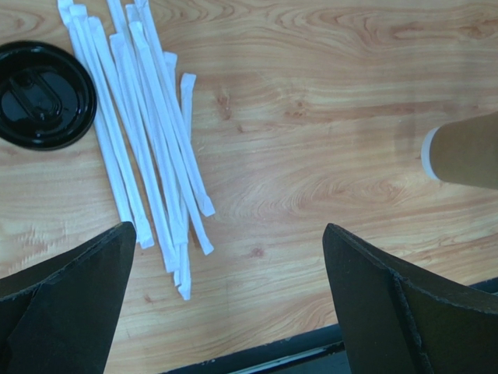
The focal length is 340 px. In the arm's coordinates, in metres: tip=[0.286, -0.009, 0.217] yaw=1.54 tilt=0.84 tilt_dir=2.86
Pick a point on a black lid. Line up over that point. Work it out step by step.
Black lid: pixel (33, 93)
Going straight down, the gripper lands at: (175, 194)
Gap right in the image ~ -0.125 m
Gap up in the image ~ 0.089 m
Image right, in the arm's axes = (cos(yaw), sin(yaw)) = (cos(1.54), sin(1.54)) = (0.031, 1.000)
Image up, in the arm's axes = (-sin(yaw), cos(yaw)) = (-1.000, 0.031)
Move = gap right * image right + gap up * image up = -0.125 * (0.031, 1.000) + 0.089 * (-1.000, 0.031) = (-0.093, -0.122) m
Target = tip + move = (0.286, -0.009) + (-0.093, -0.122) = (0.193, -0.131) m
Distance to move = sqrt((-0.093)**2 + (-0.122)**2) = 0.153 m
Lined up to begin with (within 0.02 m)? 0.153 >= 0.02, so no
